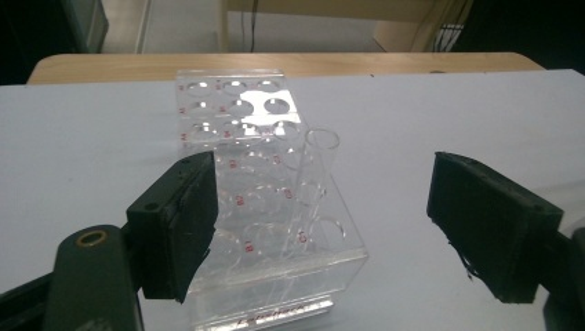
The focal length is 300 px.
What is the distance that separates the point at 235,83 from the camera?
211 millimetres

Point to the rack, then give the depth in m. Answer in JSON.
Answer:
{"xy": [266, 207], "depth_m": 0.143}

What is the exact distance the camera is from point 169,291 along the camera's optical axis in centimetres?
6.7

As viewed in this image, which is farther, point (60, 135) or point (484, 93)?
point (484, 93)

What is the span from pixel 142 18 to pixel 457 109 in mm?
2152

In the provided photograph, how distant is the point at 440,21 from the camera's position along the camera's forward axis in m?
1.566

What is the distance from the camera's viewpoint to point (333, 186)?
158mm

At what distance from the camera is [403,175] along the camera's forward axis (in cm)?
27.2

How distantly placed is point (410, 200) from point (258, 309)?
162 millimetres

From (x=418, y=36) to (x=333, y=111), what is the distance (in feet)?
5.285

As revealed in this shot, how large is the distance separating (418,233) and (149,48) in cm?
184.5

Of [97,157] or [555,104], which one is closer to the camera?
[97,157]

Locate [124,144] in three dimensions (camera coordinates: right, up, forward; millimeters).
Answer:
(-141, 17, 252)

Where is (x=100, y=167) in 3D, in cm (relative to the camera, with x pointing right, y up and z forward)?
(-14.9, -0.2, 23.1)

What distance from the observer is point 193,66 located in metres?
0.387

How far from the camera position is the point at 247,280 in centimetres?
11.6

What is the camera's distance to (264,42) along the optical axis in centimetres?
188.7

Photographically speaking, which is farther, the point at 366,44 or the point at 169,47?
the point at 366,44
